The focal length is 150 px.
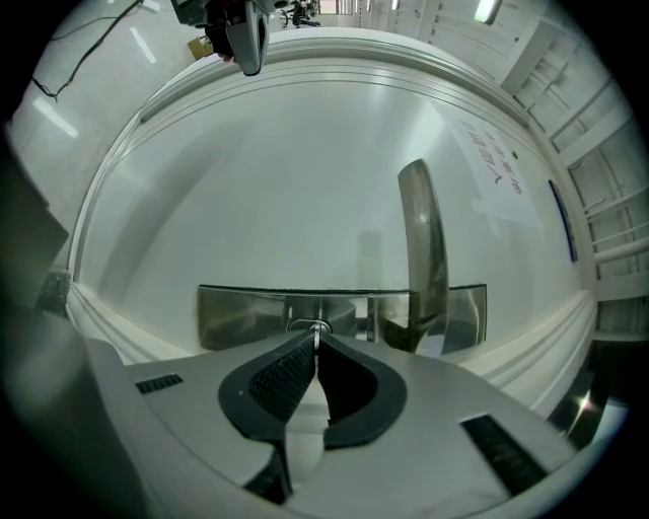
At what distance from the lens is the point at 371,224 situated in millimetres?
154

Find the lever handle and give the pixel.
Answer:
(425, 243)

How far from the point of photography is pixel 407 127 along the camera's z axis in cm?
18.6

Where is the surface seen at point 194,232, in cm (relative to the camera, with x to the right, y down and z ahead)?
(-16.5, -3.2, 15.9)

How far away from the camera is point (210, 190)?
0.562 ft

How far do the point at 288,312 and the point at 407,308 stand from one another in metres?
0.110

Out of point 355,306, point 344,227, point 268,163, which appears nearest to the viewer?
point 355,306

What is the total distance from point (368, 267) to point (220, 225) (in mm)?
173

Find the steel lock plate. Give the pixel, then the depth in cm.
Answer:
(243, 314), 13.3 cm

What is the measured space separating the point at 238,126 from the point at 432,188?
1.020ft

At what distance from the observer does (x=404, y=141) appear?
179 millimetres

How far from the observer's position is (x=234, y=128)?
0.198 m

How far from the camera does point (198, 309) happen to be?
0.452 ft

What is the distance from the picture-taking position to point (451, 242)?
0.483 feet

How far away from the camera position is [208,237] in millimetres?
157

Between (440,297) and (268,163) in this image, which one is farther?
(268,163)

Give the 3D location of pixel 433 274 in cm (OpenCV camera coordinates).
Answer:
(6.2, 0.9, 7.5)

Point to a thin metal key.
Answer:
[318, 327]

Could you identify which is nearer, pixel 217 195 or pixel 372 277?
pixel 372 277

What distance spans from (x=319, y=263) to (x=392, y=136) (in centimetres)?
21.7
